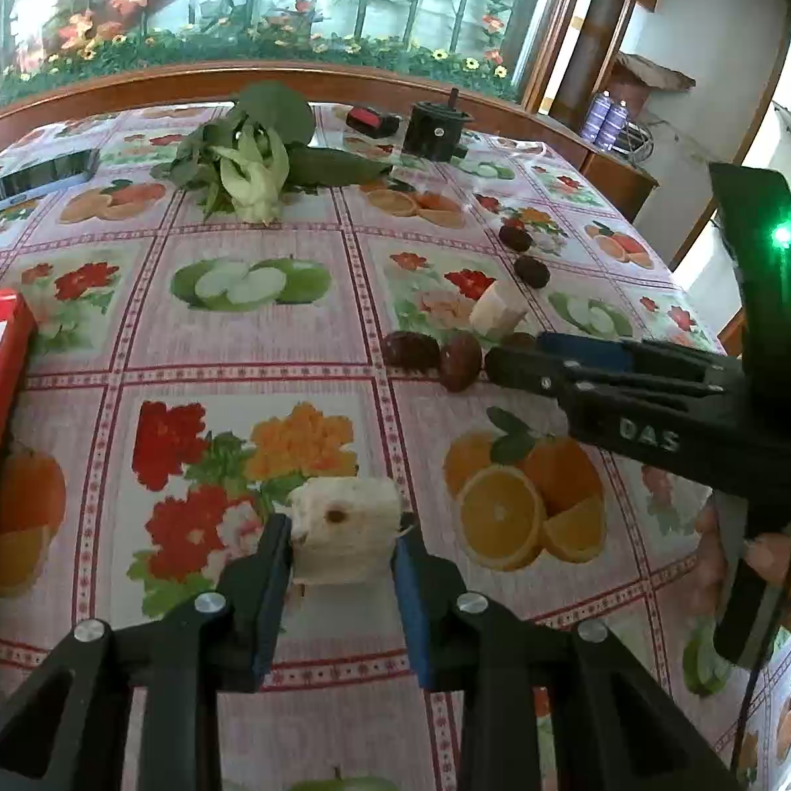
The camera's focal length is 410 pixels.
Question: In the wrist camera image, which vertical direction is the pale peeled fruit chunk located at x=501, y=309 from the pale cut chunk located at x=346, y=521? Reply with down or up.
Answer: up

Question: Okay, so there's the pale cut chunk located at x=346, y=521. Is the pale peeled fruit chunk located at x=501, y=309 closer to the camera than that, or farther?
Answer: farther

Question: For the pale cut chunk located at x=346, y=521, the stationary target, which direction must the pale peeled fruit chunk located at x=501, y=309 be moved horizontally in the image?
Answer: left

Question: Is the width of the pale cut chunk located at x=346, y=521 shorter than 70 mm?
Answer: yes

